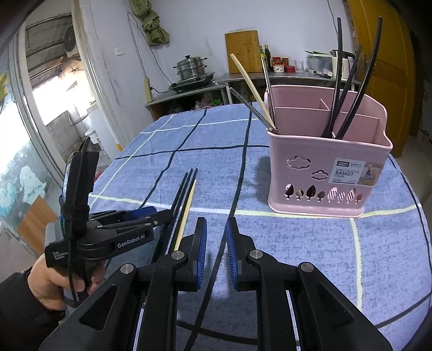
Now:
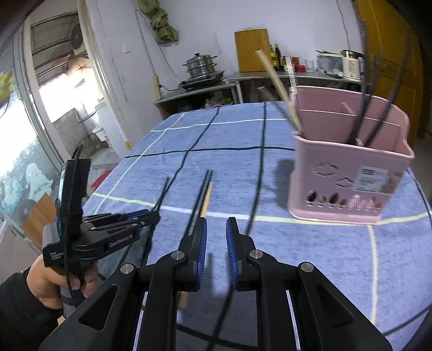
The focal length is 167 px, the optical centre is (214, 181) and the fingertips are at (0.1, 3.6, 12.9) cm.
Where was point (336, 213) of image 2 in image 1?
[315, 206]
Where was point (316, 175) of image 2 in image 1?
[290, 169]
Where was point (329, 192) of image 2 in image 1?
[307, 186]
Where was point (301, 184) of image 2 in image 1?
[277, 178]
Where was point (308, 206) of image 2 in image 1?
[287, 199]
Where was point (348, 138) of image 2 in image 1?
[324, 132]
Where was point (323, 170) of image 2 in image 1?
[297, 163]
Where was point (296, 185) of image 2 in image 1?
[272, 179]
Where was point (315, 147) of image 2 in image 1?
[286, 141]
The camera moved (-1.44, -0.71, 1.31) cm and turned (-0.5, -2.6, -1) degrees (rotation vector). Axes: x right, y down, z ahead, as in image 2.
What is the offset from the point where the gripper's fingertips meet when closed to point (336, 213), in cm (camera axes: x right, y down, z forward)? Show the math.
Match in image 1: (315, 206)
Lens distortion: too large to triangulate
Estimated depth ~ 16.2 cm
Right of the camera ~ 15.0 cm
Down from the camera ~ 3.9 cm
Offset = (right, down, depth) - fingertips = (15.0, 3.9, 16.2) - (0.1, 3.6, 12.9) = (14.9, 0.3, 3.3) cm
Between the fingers? no
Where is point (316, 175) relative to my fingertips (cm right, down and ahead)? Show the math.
Match in image 1: (290, 169)
Lens distortion: too large to triangulate
Estimated depth ~ 14.3 cm
Right of the camera ~ 10.1 cm
Down from the camera ~ -0.6 cm
Offset = (right, down, depth) - fingertips = (10.1, -0.6, 14.3) - (0.1, 3.6, 12.9) = (10.0, -4.2, 1.4) cm
Between the fingers? no
